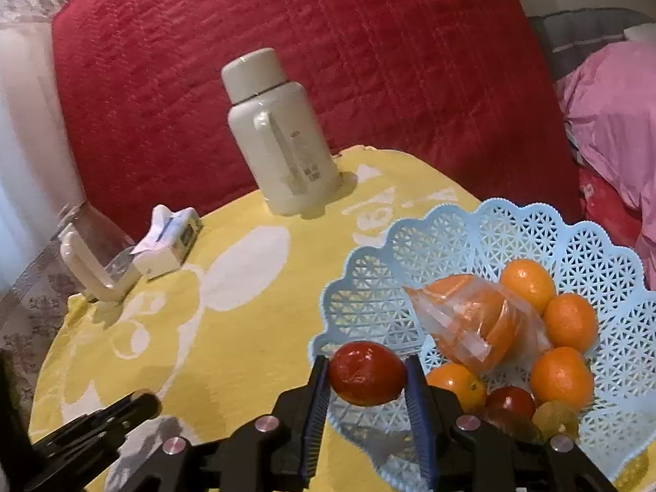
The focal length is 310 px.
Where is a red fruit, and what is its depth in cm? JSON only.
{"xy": [366, 372], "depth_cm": 10.9}
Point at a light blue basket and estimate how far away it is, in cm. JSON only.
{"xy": [374, 299], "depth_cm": 21.2}
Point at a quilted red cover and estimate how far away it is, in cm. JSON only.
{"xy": [417, 54], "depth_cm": 75.0}
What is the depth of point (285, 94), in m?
0.344
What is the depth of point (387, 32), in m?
0.714
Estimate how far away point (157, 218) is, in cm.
47.3
